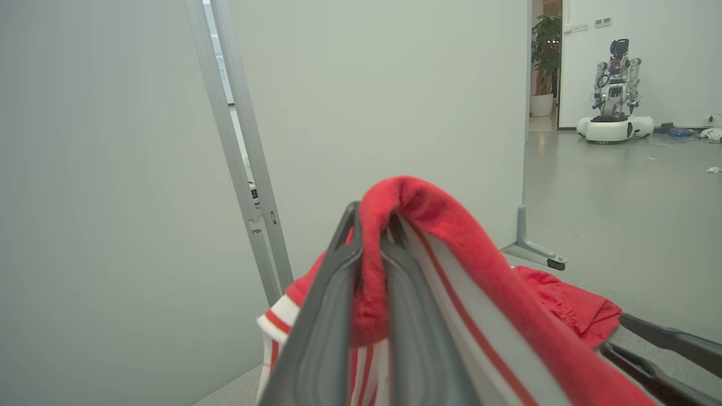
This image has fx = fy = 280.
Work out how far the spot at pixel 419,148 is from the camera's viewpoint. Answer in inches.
approx. 33.7 in
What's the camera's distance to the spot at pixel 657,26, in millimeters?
approx. 2734 mm
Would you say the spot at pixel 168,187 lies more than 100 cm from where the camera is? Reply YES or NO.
NO
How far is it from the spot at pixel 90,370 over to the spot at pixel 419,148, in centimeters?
approx. 92.9 cm
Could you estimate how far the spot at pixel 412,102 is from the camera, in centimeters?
approx. 80.3 cm
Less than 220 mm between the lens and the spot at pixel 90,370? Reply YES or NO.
NO
